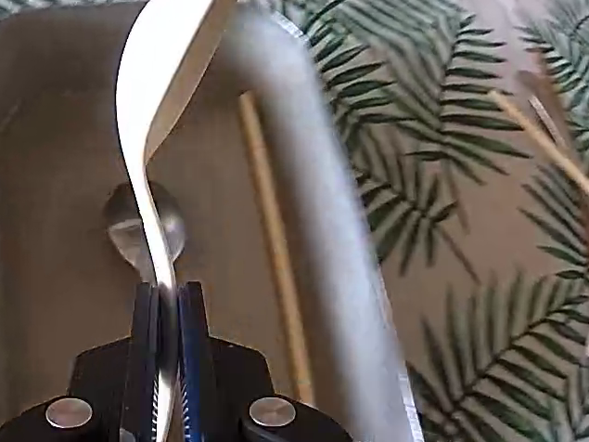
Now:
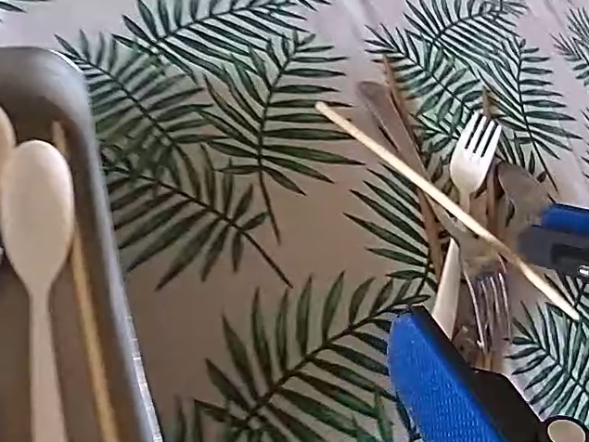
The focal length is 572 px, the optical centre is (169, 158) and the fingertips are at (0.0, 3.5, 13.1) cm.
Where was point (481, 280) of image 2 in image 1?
out of view
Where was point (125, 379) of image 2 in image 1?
[347, 376]
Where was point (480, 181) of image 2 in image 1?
out of view
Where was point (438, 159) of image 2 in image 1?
out of view
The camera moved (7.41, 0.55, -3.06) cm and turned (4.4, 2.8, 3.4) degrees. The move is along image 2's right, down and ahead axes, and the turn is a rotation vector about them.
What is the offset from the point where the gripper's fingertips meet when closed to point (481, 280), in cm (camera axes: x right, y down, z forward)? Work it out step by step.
Same point in image 1: out of view, so can't triangulate
Depth ≈ 26.1 cm
Right of the camera ≈ 16.3 cm
Down from the camera ≈ 6.3 cm
From the fingertips = (right, down, depth) − fingertips = (16.3, 6.3, 26.1) − (0.0, 3.5, 13.1) = (16.3, 2.8, 13.0) cm
Is that point where the fingertips would close? no
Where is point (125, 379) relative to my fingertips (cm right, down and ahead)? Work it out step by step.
Same point in image 1: (347, 376)
Lens distortion: too large to triangulate
Depth ≈ 20.9 cm
Right of the camera ≈ -1.7 cm
Down from the camera ≈ 8.5 cm
From the fingertips = (right, down, depth) − fingertips = (-1.7, 8.5, 20.9) − (0.0, 3.5, 13.1) = (-1.7, 5.0, 7.8) cm
Is that point where the fingertips would close? no
